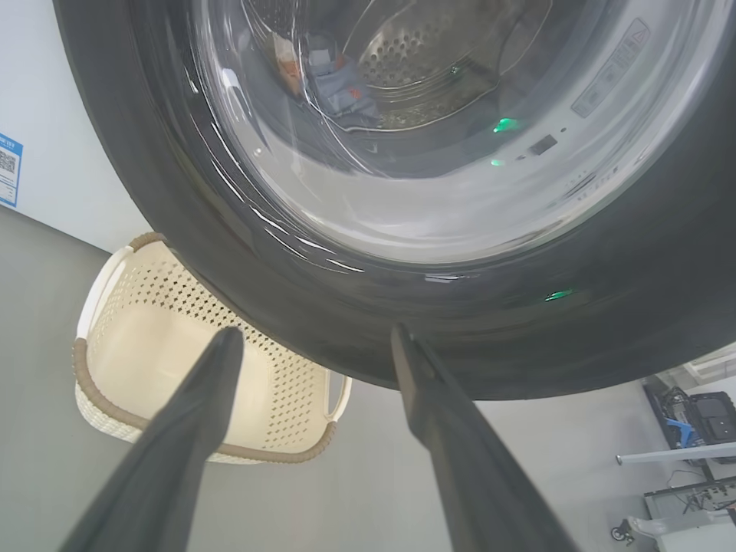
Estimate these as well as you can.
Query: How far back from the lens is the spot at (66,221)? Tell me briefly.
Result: The camera sees the spot at (66,221) at a depth of 0.408 m.
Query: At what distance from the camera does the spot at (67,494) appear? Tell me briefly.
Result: The camera sees the spot at (67,494) at a depth of 0.321 m.
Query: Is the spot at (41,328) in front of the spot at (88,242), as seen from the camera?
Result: yep
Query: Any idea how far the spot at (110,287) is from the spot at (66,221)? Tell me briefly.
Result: The distance of the spot at (110,287) from the spot at (66,221) is about 0.161 m.
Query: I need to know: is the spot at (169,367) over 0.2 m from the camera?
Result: yep
